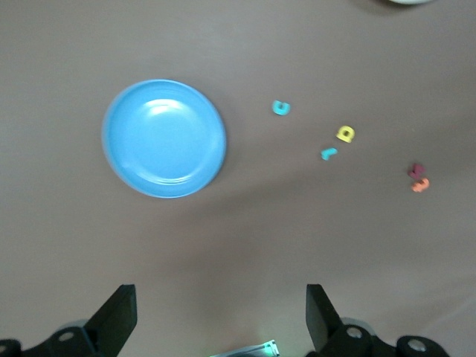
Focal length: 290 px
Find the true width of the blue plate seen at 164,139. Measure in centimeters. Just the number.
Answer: 20.5
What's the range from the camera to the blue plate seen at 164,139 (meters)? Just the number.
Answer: 0.493
